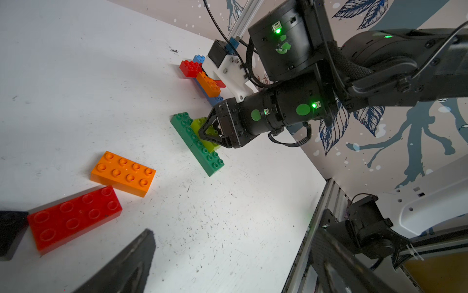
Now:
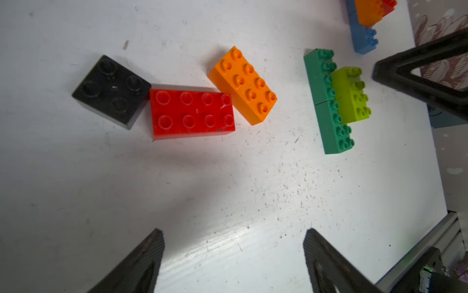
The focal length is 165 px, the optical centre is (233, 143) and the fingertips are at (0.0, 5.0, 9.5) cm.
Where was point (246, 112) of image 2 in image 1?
[133, 190]
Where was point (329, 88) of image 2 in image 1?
[197, 141]
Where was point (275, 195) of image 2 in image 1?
[182, 240]
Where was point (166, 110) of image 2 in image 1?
[46, 225]
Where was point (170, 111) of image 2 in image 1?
[52, 224]
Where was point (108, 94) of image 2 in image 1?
out of view
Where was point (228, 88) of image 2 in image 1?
[109, 181]
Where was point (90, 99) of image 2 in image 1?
out of view
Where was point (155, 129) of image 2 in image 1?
[39, 245]
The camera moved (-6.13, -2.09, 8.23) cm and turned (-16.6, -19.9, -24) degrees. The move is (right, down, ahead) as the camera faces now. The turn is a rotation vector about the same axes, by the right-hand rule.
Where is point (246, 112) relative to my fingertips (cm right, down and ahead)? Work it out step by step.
Same point in image 1: (133, 190)
Lens distortion: small
With the camera's turn undone = (133, 190) rotated by (16.6, 19.9, 24) degrees = (200, 112)
Shift in x = 200 - 246 = -46 px
Pixels from centre = 200 - 233 = -33 px
Depth = (focal length × move right - pixels from centre × move ahead) / shift = (165 × (-6.13) - (-33) × 8.23) / (-46) = (-1011.45 - (-271.59)) / (-46) = -739.86 / (-46) = 16.1 cm
Right of the camera ≈ 1.3 cm
Down from the camera ≈ -2.8 cm
Offset = (right, down, depth) - fingertips = (1.3, -2.8, 16.1) - (0.0, 5.0, 9.5) = (1.3, -7.8, 6.6) cm
Is that point where the fingertips would close? no
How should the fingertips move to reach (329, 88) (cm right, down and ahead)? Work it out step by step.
Same point in image 1: (197, 141)
Lens distortion: small
With the camera's turn undone = (197, 141) rotated by (16.6, 19.9, 24) degrees = (268, 90)
Shift in x = 268 - 329 = -61 px
Pixels from centre = 268 - 233 = 35 px
Depth = (focal length × move right - pixels from centre × move ahead) / shift = (165 × (-6.13) - 35 × 8.23) / (-61) = (-1011.45 - 288.05) / (-61) = -1299.5 / (-61) = 21.3 cm
Right of the camera ≈ 12.5 cm
Down from the camera ≈ -6.6 cm
Offset = (right, down, depth) - fingertips = (12.5, -6.6, 21.3) - (0.0, 5.0, 9.5) = (12.5, -11.6, 11.8) cm
Is that point where the fingertips would close? no
